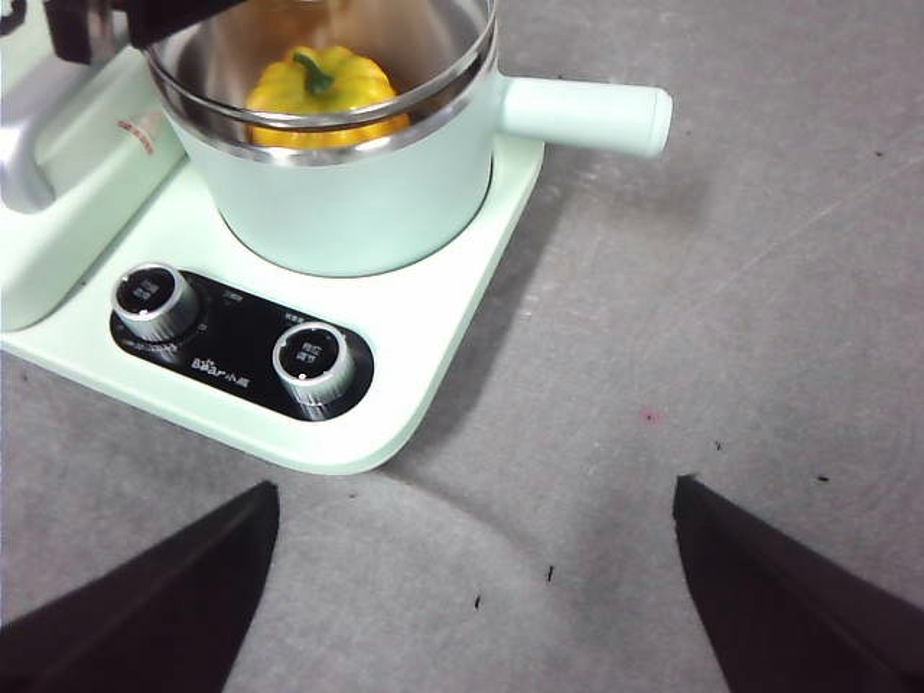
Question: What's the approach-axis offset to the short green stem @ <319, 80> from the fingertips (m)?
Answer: 0.243 m

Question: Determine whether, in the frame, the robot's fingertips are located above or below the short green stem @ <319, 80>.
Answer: below

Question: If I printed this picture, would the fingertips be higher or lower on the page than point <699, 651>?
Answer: higher

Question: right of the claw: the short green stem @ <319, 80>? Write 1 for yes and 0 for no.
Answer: 0

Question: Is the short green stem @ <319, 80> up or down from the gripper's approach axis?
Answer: up

